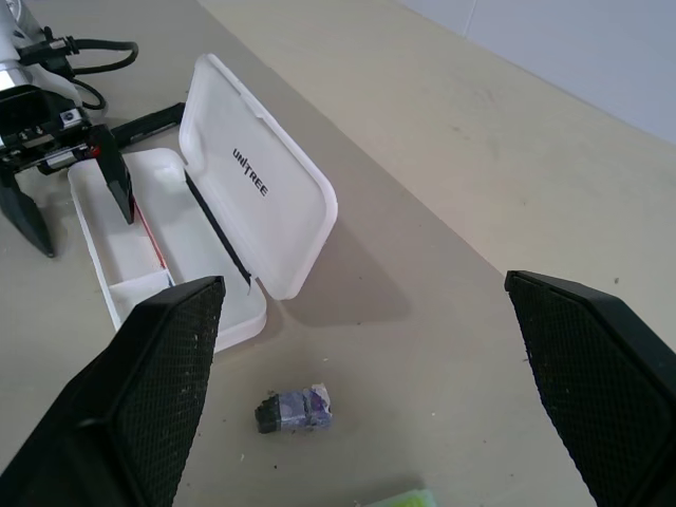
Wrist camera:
Question: How far does the point at (547, 220) sit from the point at (143, 203)?
Options: 53.1 centimeters | 36.3 centimeters
Answer: 36.3 centimeters

Question: Can you see whether the point at (273, 256) or the point at (547, 220) is farther from the camera?
Options: the point at (547, 220) | the point at (273, 256)
Answer: the point at (547, 220)

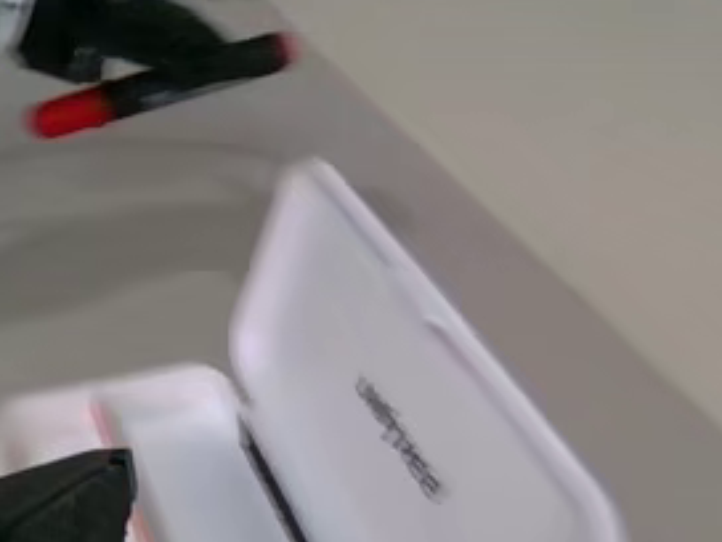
Question: How far does the point at (678, 325) sit from the point at (452, 158)?
Options: 3.8 centimeters | 18.4 centimeters | 8.4 centimeters | 40.5 centimeters
Answer: 18.4 centimeters

Question: Can you see whether the point at (412, 535) or the point at (452, 158) is farther from the camera?
Options: the point at (412, 535) | the point at (452, 158)
Answer: the point at (452, 158)

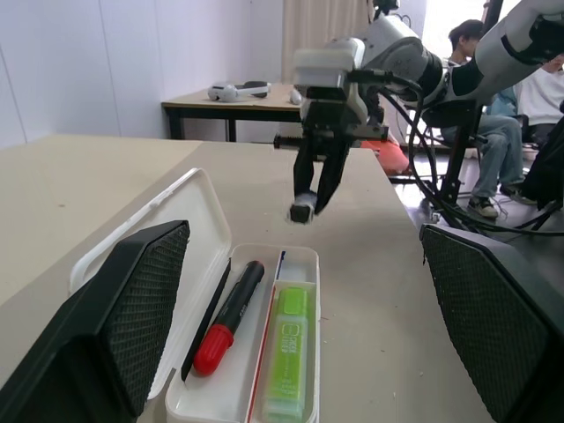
Question: How far does the point at (236, 330) sit from the point at (359, 354)?
Options: 9.1 centimeters | 4.5 centimeters | 2.2 centimeters
Answer: 9.1 centimeters

Question: Can you see whether the point at (236, 330) or the point at (528, 46) is farther from the camera?
Options: the point at (236, 330) | the point at (528, 46)
Answer: the point at (528, 46)

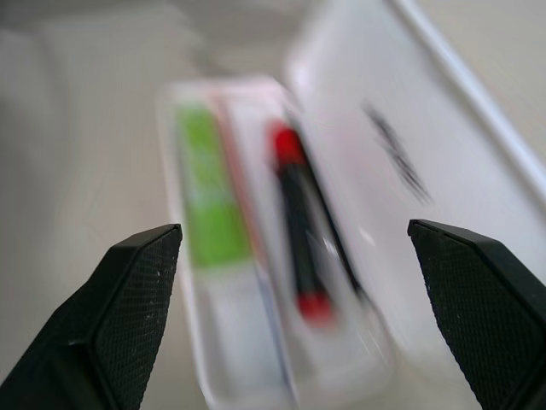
Question: How far does the point at (425, 161) sit from the point at (409, 42)?
Options: 5.3 centimeters | 9.7 centimeters
Answer: 5.3 centimeters

Question: Can you see whether the point at (496, 140) or the point at (192, 125) is farther from the camera?
Options: the point at (496, 140) | the point at (192, 125)
Answer: the point at (192, 125)

